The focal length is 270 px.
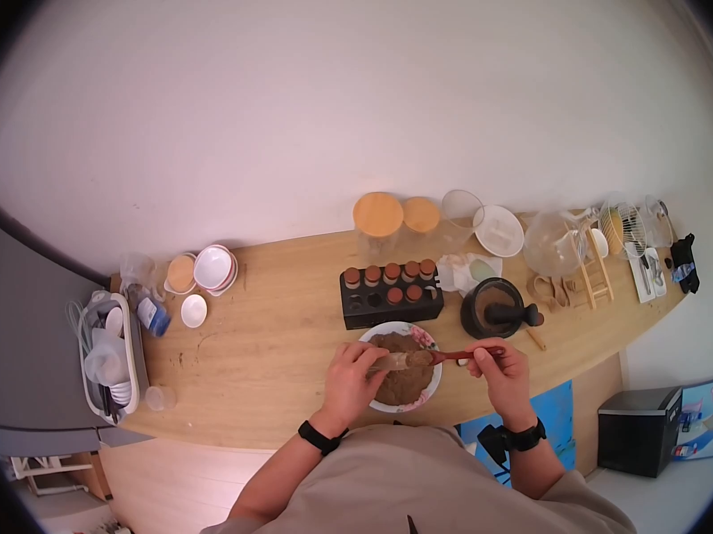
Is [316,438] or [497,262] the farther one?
[497,262]

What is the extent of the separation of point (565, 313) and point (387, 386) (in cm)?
54.6

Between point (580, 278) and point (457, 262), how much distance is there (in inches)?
15.15

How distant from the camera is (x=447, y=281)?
65.0 cm

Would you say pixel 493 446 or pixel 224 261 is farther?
pixel 224 261

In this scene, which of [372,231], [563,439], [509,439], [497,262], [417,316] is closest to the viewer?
[509,439]

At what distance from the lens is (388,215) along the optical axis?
20.66 inches

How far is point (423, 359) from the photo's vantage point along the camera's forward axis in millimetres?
396

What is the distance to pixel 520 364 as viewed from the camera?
292 mm

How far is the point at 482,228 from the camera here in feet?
2.221

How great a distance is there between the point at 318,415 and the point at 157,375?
0.540 metres

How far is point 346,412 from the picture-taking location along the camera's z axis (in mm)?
363

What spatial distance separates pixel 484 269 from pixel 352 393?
0.472 meters

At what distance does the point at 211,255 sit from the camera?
23.88 inches

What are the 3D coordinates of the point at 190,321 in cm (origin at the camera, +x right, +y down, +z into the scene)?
(-43.5, 14.0, 60.8)

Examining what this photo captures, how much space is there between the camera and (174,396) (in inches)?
21.44

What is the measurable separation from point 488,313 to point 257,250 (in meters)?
0.591

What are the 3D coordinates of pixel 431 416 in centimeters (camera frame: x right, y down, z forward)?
(16.8, 34.1, 54.0)

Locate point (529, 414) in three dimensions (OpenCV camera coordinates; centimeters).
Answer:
(23.3, 20.2, 27.6)

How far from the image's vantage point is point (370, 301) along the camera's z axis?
55.0 centimetres

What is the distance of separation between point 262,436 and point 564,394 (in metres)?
1.478

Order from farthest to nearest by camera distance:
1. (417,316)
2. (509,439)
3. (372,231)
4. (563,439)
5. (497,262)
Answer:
(563,439), (497,262), (417,316), (372,231), (509,439)
